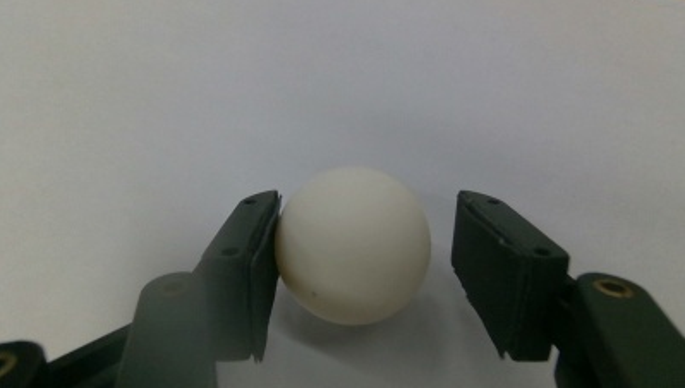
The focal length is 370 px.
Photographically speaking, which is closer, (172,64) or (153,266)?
(153,266)

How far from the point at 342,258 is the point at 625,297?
52mm

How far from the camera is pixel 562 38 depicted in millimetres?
179

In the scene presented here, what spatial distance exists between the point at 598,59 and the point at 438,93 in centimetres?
7.8

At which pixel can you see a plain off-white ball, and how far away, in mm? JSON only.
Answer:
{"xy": [354, 244], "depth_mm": 80}

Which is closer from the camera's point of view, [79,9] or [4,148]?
[4,148]

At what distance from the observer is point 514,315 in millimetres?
71

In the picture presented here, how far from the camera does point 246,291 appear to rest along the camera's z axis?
0.219 feet

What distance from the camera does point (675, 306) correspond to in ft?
0.356

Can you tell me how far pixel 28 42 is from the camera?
0.183 metres

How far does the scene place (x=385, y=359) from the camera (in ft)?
0.333

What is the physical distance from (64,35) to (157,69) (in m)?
0.063

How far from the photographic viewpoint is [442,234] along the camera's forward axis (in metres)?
0.122

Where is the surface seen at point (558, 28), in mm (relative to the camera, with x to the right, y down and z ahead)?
(106, -81, 184)

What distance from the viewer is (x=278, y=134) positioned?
0.147 metres

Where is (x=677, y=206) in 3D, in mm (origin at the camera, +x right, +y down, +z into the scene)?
(112, 4, 127)

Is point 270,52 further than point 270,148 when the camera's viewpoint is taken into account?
Yes

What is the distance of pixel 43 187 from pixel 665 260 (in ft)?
0.693
